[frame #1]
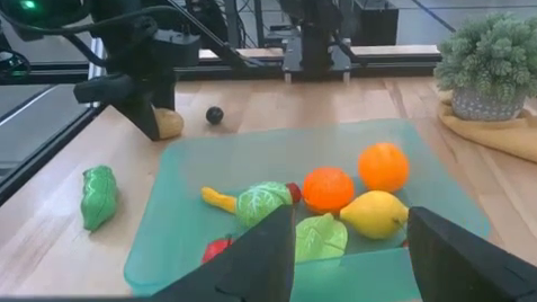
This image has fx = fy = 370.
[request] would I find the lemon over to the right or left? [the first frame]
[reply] right
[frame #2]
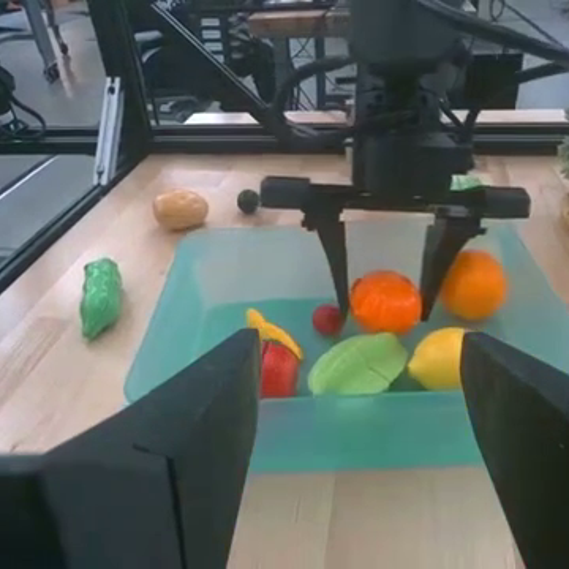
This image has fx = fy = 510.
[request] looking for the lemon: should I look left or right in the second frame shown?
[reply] right
